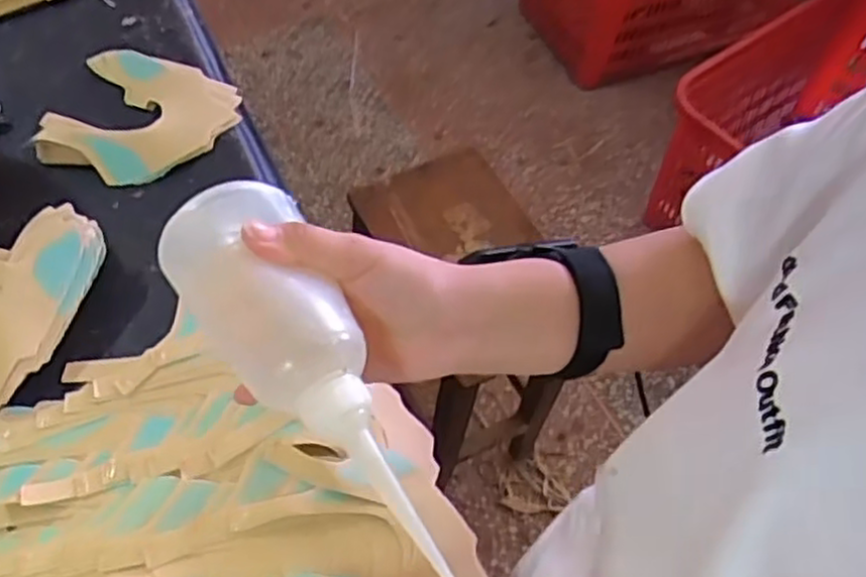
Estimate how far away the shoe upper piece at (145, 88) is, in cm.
73.1
